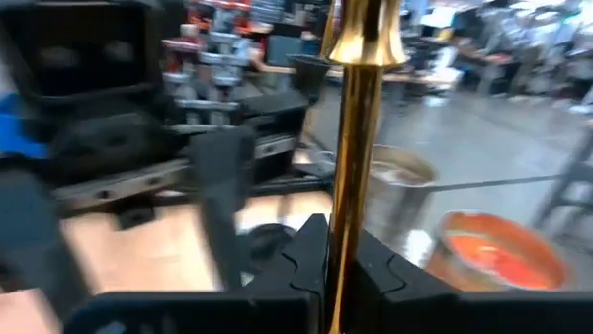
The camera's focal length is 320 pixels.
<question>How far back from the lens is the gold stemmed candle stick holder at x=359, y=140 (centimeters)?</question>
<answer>roughly 6.2 centimeters</answer>
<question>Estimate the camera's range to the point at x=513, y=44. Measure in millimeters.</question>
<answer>roughly 4516 millimeters</answer>
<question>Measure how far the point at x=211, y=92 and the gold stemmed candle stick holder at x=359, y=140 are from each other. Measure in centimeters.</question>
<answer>roughly 214.9 centimeters</answer>
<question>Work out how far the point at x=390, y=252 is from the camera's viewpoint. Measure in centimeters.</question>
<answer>roughly 7.5 centimeters</answer>
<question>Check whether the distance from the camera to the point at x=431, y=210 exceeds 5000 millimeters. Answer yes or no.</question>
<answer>no</answer>
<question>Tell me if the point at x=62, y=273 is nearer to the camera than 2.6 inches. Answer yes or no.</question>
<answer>no</answer>
